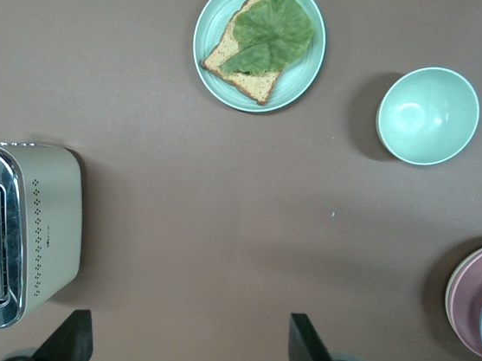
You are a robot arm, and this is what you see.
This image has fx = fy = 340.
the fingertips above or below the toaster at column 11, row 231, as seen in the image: Below
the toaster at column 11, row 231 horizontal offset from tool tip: Left by 0.25 metres
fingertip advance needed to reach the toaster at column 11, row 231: 0.26 metres
